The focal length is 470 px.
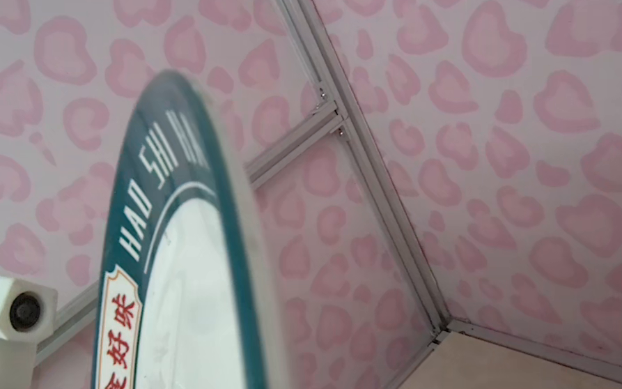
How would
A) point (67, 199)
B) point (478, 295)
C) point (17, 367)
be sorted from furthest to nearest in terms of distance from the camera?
point (478, 295) > point (67, 199) > point (17, 367)

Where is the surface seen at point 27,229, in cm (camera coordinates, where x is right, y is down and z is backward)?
(-34.3, 3.9, -53.2)

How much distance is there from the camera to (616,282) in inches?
22.18

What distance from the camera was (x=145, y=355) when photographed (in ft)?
0.566

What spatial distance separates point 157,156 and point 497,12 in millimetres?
459

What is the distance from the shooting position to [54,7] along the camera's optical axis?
21.91 inches

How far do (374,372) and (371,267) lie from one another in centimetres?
17.6

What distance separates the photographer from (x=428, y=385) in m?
0.702

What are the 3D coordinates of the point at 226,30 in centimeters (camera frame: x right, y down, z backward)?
(-11.9, -20.1, -66.4)

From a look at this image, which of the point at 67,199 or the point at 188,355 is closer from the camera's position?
the point at 188,355

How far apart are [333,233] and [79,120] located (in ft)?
1.305

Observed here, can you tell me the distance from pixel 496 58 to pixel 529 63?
0.112ft

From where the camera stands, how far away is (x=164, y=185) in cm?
15.1

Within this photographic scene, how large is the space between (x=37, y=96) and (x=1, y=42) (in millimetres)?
61

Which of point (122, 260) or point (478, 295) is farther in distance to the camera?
point (478, 295)

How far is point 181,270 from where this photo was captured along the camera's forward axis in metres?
0.148

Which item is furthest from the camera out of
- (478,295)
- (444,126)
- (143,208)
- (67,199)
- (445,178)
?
(478,295)

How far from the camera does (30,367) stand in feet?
0.793

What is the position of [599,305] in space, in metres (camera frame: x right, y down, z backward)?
(0.347, 0.131, -0.594)

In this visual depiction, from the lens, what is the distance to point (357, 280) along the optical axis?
0.780m

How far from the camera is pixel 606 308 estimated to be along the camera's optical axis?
1.933ft

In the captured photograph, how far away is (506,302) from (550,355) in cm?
8.8
